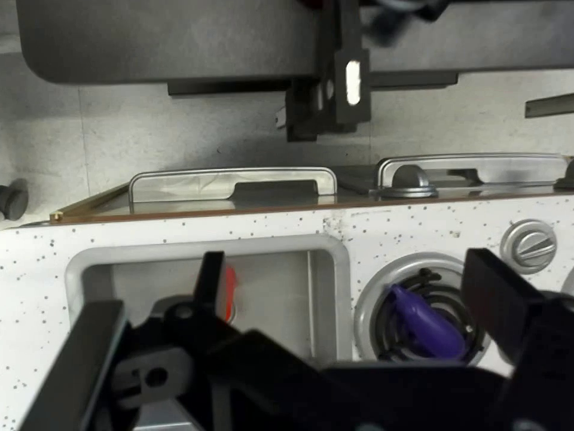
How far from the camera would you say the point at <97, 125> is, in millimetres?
909
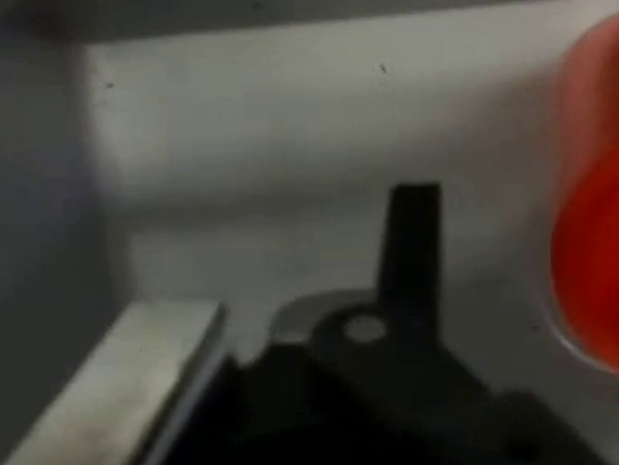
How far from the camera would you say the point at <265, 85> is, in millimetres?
232
